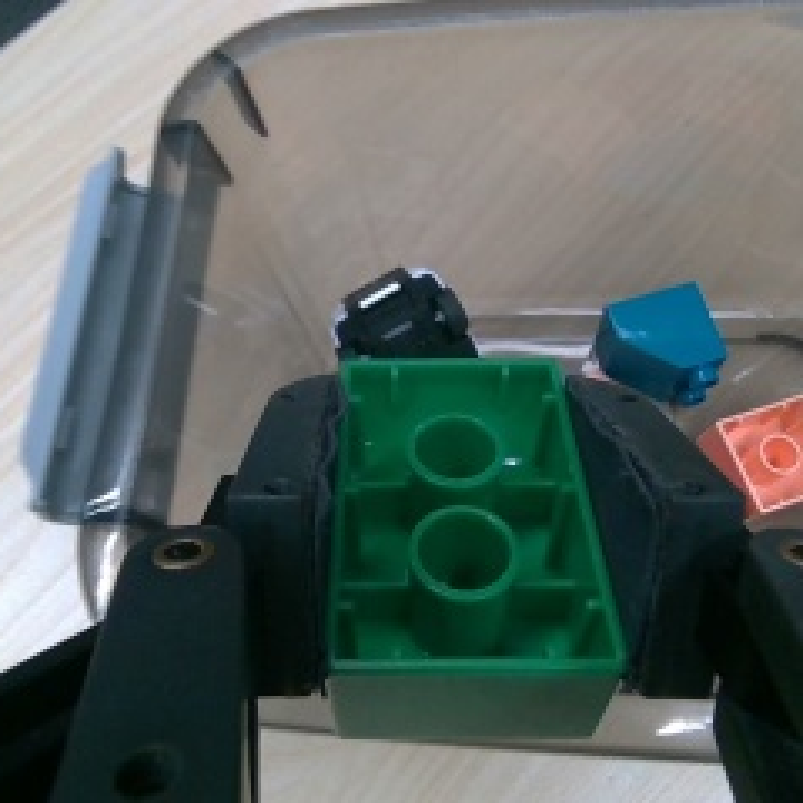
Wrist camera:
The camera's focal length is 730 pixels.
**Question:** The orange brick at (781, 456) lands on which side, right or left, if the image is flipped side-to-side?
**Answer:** Left

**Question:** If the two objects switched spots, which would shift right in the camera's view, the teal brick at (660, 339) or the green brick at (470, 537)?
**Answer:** The green brick

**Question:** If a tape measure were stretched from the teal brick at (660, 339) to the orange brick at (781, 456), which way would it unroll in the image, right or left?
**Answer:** Right

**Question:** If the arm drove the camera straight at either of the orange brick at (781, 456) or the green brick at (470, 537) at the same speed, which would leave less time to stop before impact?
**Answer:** The green brick

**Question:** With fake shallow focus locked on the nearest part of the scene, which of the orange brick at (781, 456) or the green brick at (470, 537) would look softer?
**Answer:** The orange brick

